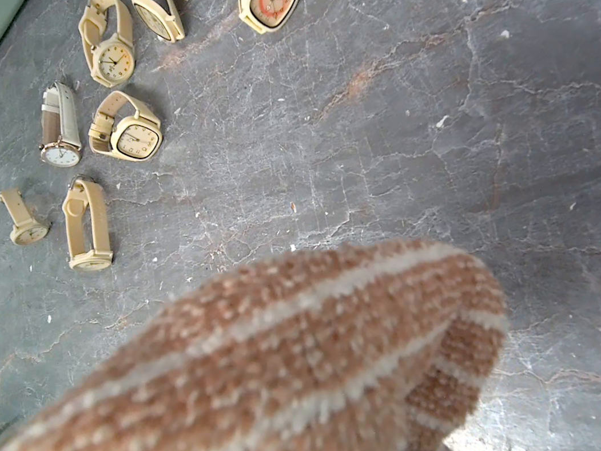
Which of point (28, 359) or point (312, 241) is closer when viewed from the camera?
point (312, 241)

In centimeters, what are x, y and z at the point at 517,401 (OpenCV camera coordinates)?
(10.9, 8.3, 18.9)

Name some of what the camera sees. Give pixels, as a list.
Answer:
- brown striped cloth (266, 387)

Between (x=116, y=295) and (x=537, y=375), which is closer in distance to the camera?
(x=537, y=375)

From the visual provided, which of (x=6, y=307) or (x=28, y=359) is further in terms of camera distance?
(x=6, y=307)

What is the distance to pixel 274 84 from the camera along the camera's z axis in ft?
0.878

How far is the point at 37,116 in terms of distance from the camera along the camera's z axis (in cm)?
41.8

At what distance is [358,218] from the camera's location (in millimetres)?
234

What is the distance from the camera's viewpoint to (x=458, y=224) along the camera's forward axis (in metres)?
0.206

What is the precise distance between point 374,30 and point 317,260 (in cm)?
20.9

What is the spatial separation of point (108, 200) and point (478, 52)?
314mm

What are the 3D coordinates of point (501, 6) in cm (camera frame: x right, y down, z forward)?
(10.2, -10.3, 20.1)

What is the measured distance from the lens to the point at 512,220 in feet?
0.637

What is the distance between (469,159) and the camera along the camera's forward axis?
8.07 inches

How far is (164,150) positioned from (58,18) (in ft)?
0.683

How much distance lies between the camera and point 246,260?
0.276m

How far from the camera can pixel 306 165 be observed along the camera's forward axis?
25.4 centimetres

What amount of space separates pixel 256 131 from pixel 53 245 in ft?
0.884
